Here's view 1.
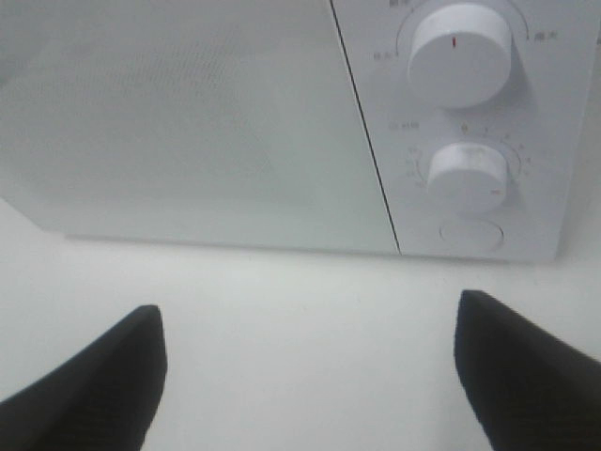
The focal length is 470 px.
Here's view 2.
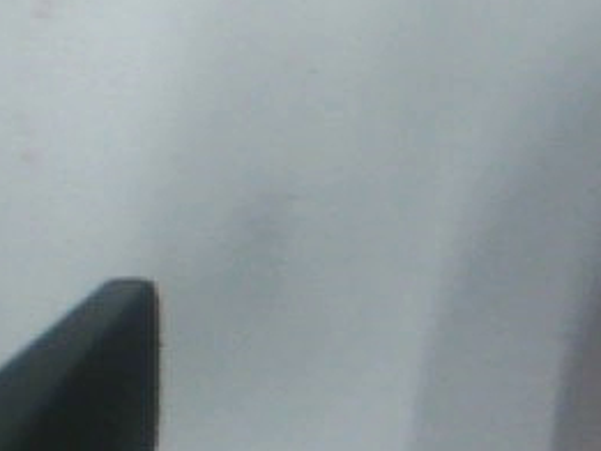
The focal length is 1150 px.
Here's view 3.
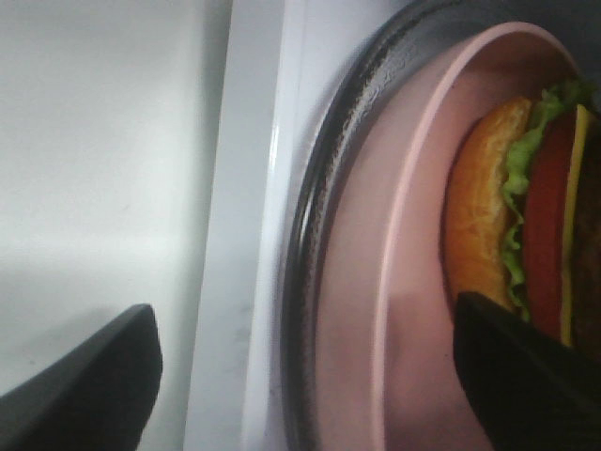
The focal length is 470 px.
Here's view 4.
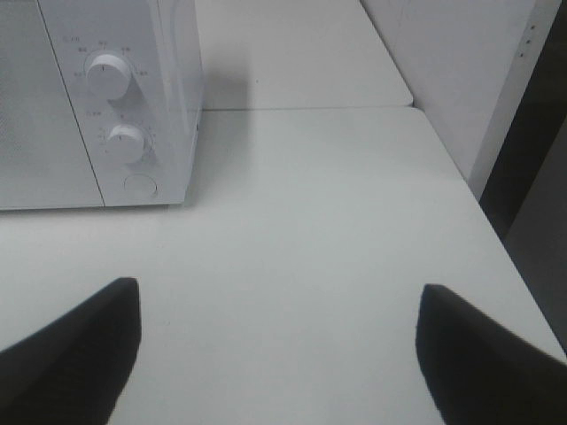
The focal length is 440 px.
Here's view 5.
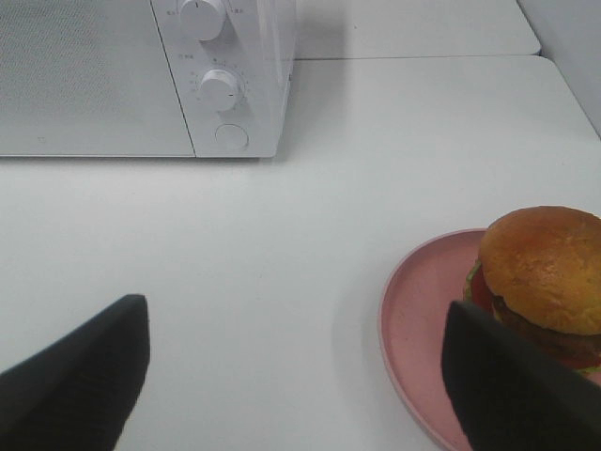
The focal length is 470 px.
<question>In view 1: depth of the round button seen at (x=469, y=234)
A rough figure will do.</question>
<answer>11 in.</answer>
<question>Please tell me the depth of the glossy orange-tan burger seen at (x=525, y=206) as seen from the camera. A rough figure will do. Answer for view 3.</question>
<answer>6 in.</answer>
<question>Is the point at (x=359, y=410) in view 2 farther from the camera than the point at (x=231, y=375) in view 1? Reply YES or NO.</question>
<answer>NO.</answer>
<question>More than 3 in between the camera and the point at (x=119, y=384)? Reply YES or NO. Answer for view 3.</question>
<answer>YES.</answer>
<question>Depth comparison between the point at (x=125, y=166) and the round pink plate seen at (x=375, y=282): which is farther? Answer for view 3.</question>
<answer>The point at (x=125, y=166).</answer>
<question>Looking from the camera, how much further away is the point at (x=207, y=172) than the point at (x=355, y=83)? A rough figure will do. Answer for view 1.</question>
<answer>3 in.</answer>
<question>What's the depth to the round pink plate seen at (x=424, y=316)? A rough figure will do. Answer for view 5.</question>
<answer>15 in.</answer>
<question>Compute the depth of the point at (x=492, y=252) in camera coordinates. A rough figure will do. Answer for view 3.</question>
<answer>6 in.</answer>
